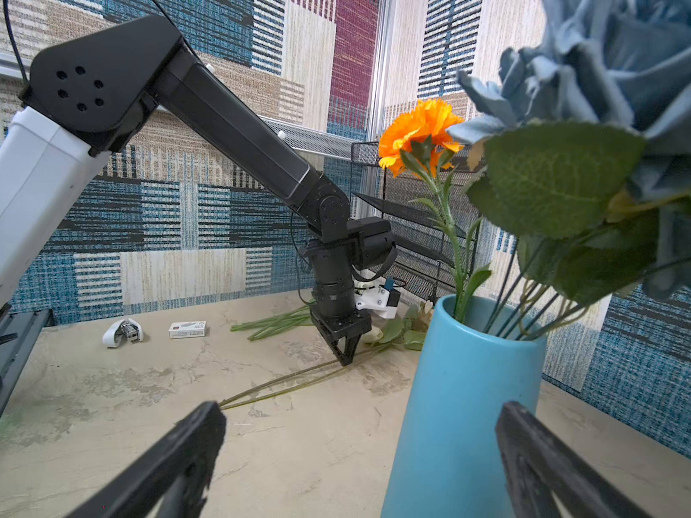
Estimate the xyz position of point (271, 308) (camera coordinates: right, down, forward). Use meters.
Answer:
(-0.169, 0.107, 0.682)

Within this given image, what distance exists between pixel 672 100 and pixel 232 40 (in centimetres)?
77.5

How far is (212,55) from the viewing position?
632mm

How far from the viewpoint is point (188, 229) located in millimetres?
694

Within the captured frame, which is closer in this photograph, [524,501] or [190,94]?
[524,501]

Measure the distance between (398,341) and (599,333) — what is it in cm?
34.8

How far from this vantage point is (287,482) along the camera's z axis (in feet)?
1.011

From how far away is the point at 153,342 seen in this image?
52.2cm

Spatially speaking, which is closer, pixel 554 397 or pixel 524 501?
pixel 524 501

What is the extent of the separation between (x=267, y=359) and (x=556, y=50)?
1.668 feet

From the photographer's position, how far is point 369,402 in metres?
0.424

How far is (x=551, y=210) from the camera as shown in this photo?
0.315ft

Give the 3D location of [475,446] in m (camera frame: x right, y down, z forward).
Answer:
(0.081, 0.109, 0.178)

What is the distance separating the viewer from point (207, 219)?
2.323 ft

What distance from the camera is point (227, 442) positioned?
0.348 metres

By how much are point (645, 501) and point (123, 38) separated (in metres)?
0.675

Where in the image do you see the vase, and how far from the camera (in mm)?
(457, 404), 179 mm

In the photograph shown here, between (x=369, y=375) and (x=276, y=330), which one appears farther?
(x=276, y=330)
